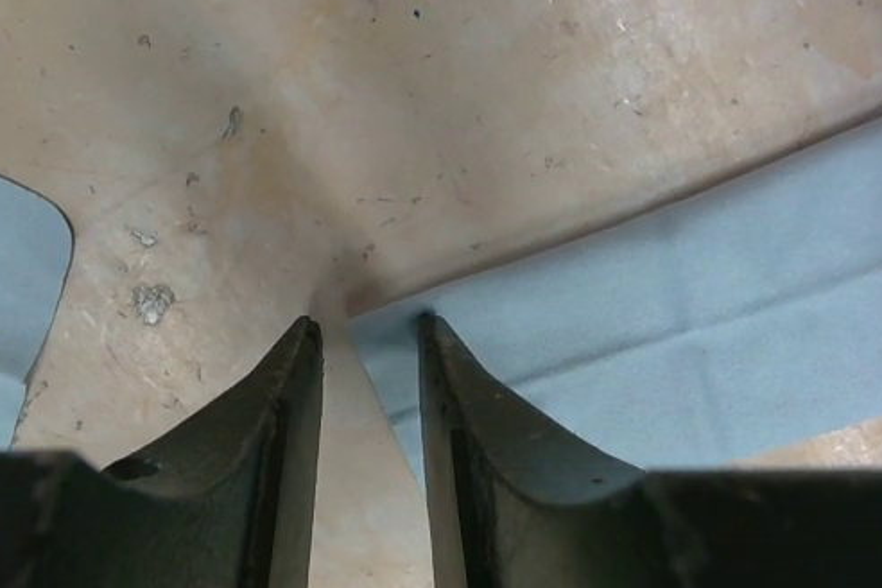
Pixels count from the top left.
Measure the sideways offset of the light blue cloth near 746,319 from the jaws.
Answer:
Right by 80 mm
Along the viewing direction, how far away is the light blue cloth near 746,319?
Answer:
Approximately 149 mm
